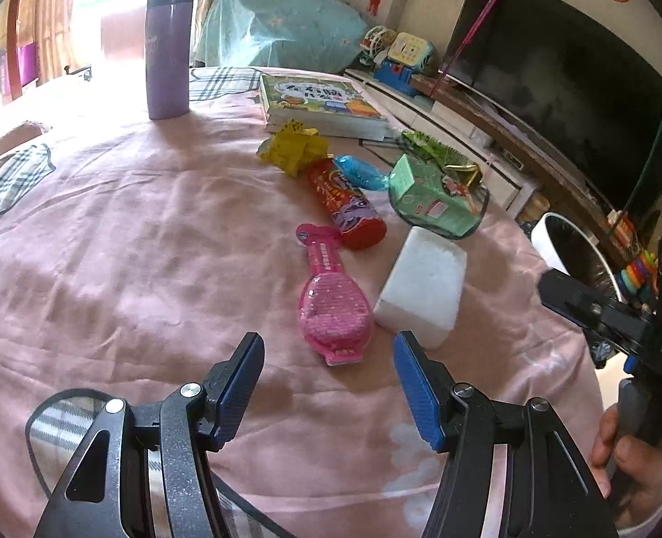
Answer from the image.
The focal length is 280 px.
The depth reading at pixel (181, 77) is 25.6 cm.
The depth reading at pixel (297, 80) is 36.9 cm.
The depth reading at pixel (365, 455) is 12.3 cm.
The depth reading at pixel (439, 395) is 7.5 cm.
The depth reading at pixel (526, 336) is 19.6 cm.
